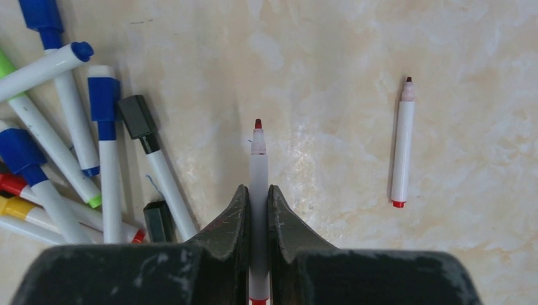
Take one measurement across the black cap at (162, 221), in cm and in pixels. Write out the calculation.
True span ≈ 1.5 cm
Edge pixels: (146, 224), (172, 220)
Span in the image = √((172 - 146)² + (224 - 220)²) = 26 px
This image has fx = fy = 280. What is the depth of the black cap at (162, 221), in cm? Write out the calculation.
Distance = focal length × true span / span in the image = 280 × 1.5 / 26 = 16.2 cm
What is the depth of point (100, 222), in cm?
16.3
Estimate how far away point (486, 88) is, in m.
0.187
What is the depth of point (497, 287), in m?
0.215
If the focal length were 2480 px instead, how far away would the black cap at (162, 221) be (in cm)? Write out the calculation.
Distance = focal length × true span / span in the image = 2480 × 1.5 / 26 = 143.1 cm
